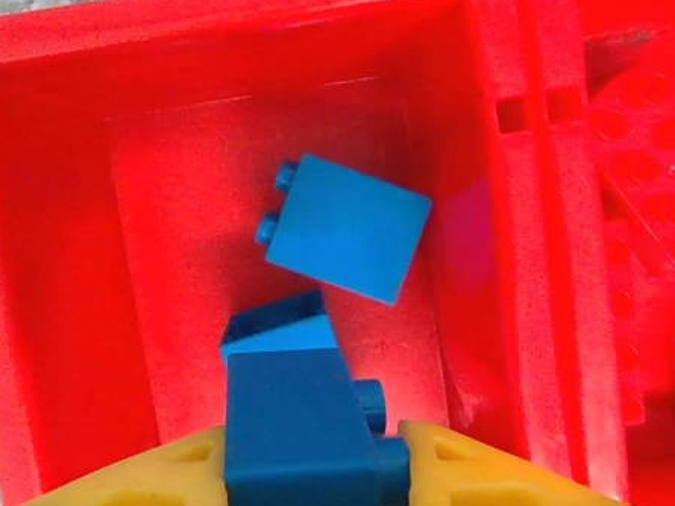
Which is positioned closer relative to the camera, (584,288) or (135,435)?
(584,288)

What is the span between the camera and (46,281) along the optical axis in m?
0.135

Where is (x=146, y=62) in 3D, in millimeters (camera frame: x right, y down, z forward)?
(-43, -43, 130)

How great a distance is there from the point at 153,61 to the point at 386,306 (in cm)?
10.9

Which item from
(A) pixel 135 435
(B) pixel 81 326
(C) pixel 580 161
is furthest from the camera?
(A) pixel 135 435

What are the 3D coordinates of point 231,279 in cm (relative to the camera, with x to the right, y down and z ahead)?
(-3.5, 0.9, 19.6)

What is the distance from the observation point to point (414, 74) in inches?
6.75

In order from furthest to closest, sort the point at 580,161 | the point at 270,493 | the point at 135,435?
the point at 135,435
the point at 580,161
the point at 270,493

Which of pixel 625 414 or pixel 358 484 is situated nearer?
pixel 358 484

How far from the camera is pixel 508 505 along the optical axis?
6.9 cm

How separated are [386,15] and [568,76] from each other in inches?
1.49

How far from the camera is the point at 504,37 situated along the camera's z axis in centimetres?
11.7

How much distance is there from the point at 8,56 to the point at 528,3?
10.2 centimetres

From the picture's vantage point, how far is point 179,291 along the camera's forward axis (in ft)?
0.639

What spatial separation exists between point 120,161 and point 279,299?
0.224ft

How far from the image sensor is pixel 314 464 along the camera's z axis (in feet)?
0.233

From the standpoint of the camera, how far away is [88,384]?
15.2 centimetres

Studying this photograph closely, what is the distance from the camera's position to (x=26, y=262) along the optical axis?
0.418 feet

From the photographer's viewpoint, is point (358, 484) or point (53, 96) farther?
point (53, 96)

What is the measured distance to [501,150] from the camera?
0.120 metres

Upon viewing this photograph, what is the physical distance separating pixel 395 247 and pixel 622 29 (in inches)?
3.88

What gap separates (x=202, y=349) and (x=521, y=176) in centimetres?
12.2

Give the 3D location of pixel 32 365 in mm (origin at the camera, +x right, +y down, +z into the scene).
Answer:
(-66, 24, 125)
